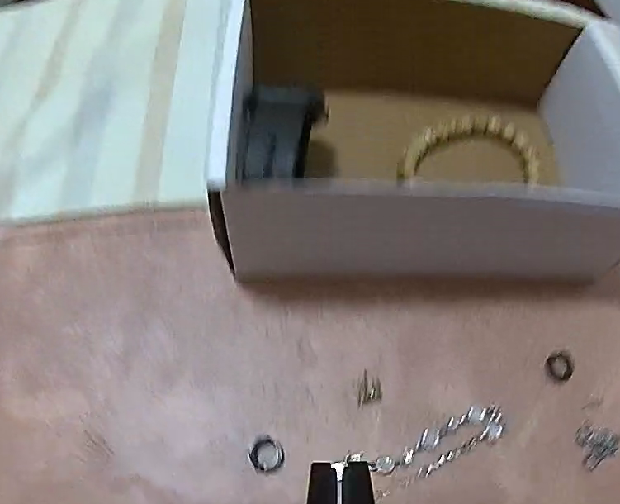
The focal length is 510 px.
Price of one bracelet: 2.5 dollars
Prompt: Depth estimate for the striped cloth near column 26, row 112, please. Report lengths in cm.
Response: around 26.1 centimetres

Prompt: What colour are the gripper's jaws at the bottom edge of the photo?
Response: Black

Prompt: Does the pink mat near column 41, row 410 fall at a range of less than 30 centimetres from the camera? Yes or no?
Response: yes

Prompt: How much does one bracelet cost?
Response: One bracelet costs 2.5 dollars.

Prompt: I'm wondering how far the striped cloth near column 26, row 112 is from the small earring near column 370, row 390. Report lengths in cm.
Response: around 24.8 centimetres

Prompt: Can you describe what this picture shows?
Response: A gripper reaches toward a silvery chain on a pinkish surface with small rings and other little pieces around it, in front of an open white box holding a yellowish beaded bracelet and a dark object.

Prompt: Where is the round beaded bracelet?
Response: In the open box

